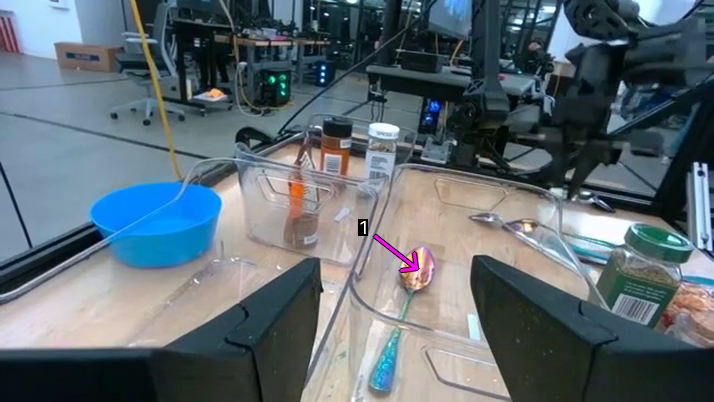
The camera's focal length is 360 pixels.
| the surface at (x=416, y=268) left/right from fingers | right 5.0 centimetres |
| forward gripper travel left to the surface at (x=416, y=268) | 25.0 centimetres |
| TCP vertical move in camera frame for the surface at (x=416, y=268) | down |
